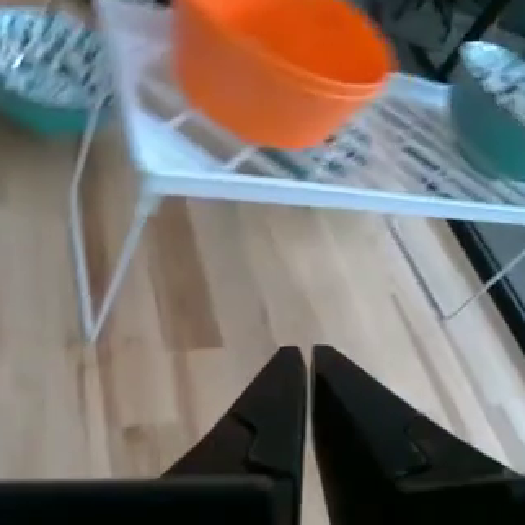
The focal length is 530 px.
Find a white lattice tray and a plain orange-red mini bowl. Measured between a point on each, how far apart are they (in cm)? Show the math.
White lattice tray: at (387, 168), depth ≈ 32.3 cm
Plain orange-red mini bowl: at (318, 46), depth ≈ 30.6 cm
Gap across the image ≈ 8.1 cm
Depth gap = 32.3 - 30.6 = 1.7 cm
Total distance = √(gap across the image² + depth gap²) = √(8.1² + 1.7²) = 8.3 cm
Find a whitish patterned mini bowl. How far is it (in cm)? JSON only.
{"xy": [35, 52], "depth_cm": 43.4}
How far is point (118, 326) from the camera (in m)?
0.348
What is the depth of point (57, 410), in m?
0.298
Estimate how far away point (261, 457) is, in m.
0.061
